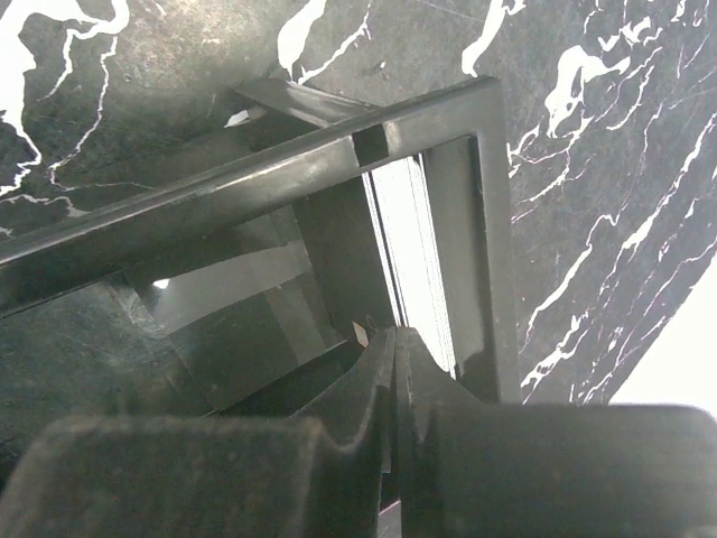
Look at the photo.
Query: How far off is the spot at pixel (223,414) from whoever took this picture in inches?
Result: 7.6
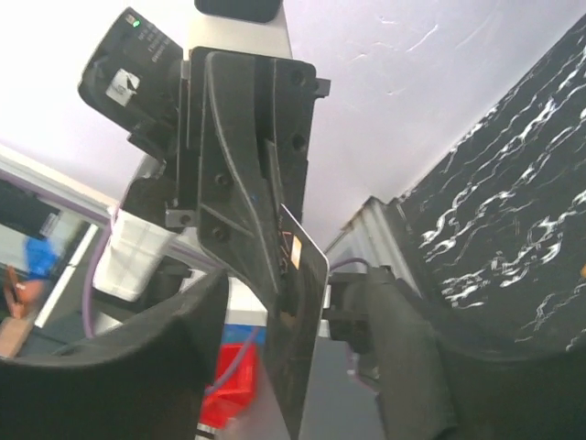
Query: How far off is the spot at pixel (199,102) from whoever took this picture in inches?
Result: 7.7
